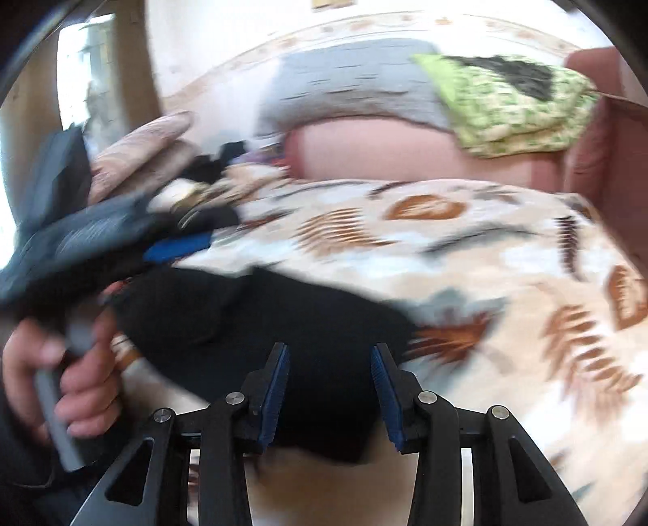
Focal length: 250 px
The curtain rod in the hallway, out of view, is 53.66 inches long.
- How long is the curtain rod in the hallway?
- The curtain rod in the hallway is 53.66 inches long.
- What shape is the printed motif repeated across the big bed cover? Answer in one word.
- Leaf
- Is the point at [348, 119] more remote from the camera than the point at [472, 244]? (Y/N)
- Y
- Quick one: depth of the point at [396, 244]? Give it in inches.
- The depth is 13.0 in.
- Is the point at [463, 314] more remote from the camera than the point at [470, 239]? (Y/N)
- N
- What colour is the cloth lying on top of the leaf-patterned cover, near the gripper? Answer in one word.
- Black
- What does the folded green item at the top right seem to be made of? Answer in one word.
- Fabric
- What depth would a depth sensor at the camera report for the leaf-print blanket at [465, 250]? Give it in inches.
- 11.6 in, roughly.
